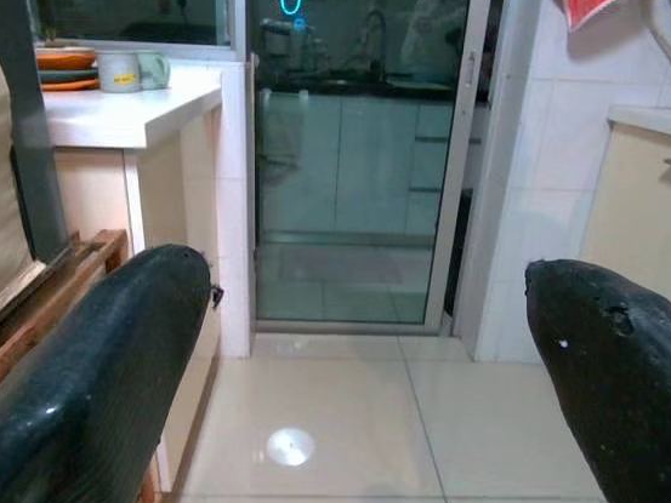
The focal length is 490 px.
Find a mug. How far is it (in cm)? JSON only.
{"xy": [118, 66], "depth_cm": 90.6}
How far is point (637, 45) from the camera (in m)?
1.066
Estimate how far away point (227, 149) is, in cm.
112.4
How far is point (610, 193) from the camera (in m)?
1.135
